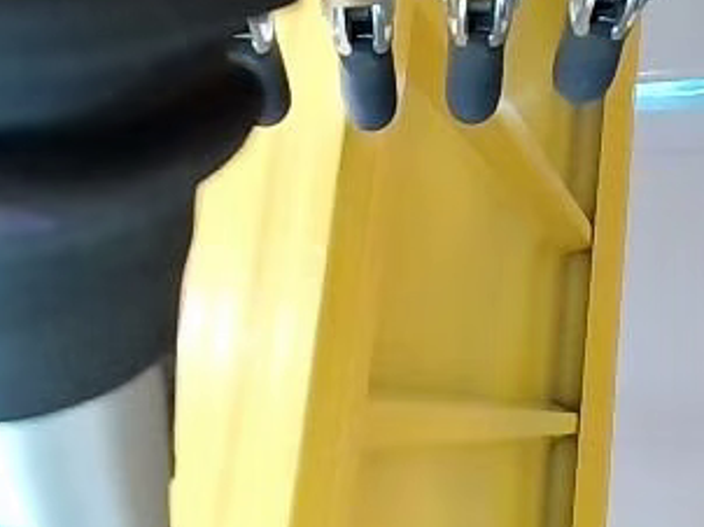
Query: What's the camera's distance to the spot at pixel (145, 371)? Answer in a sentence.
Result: From where the picture was taken, the spot at pixel (145, 371) is about 7.9 centimetres away.
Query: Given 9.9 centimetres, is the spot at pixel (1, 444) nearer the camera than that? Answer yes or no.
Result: yes
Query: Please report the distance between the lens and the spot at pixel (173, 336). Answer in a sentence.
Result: The camera's distance to the spot at pixel (173, 336) comes out to 8.2 centimetres.
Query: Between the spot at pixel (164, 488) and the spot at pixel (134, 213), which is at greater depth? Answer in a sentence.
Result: Comparing how far the spot at pixel (164, 488) and the spot at pixel (134, 213) are from the camera, the farther is the spot at pixel (164, 488).
